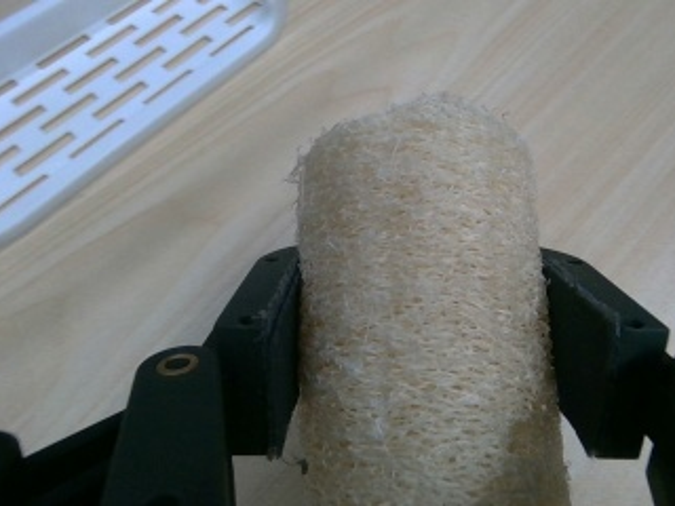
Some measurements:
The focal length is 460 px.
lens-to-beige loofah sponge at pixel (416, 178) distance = 2.6 in.
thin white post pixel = Can't see any thin white post.
